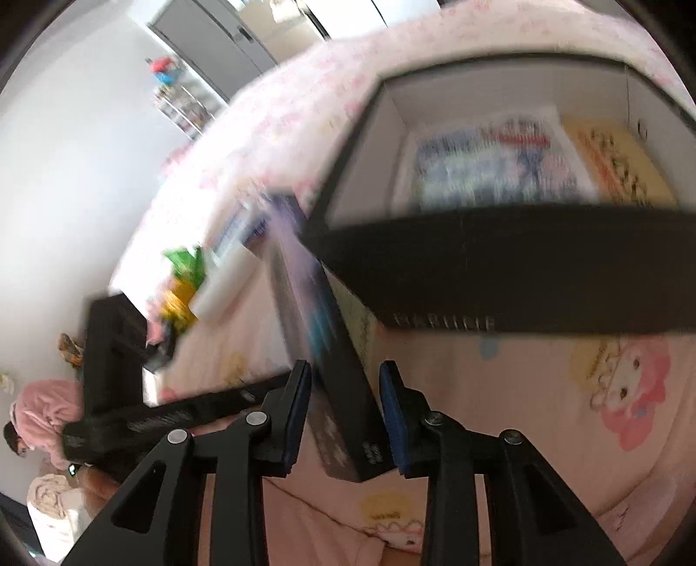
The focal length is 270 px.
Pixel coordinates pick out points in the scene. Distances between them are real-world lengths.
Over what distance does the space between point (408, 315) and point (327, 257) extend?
7.3cm

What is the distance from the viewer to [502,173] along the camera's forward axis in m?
0.169

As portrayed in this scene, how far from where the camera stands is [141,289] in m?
0.496

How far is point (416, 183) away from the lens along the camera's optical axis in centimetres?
21.6

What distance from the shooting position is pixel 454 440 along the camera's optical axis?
0.218 feet

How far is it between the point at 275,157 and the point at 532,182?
1.424 ft

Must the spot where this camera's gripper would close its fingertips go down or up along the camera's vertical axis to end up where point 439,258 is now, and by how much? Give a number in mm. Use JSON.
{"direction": "up", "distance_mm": 55}

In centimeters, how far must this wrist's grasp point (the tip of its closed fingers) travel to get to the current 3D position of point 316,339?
2.3

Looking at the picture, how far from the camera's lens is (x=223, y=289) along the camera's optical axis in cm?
29.0

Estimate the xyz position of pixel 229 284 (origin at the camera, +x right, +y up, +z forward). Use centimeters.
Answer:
(-13.5, 1.6, 29.1)

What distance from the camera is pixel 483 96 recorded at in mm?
203

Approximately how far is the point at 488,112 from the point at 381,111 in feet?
0.422

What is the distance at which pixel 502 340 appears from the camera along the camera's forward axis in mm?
165

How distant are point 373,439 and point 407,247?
0.090m

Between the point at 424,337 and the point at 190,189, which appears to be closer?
the point at 424,337

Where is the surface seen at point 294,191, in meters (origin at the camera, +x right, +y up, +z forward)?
(-0.070, 0.149, 0.349)

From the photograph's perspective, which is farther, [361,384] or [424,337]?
[424,337]

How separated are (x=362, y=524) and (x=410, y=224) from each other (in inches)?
8.66

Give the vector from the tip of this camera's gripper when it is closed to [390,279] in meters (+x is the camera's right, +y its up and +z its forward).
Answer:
(0.024, 0.047, 0.020)

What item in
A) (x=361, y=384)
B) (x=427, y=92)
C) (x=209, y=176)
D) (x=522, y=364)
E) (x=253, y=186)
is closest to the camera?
(x=361, y=384)

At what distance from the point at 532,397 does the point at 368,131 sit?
23.4cm

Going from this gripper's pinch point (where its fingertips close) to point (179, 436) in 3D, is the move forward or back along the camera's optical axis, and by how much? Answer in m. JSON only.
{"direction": "back", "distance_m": 0.066}

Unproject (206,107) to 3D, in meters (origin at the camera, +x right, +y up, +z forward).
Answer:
(-1.450, 2.005, 2.008)

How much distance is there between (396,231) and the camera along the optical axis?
115 millimetres

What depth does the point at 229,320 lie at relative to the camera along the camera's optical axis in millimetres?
299

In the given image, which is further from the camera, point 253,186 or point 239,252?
point 253,186

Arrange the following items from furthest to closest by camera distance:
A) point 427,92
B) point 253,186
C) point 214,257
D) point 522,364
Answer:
point 253,186, point 214,257, point 427,92, point 522,364
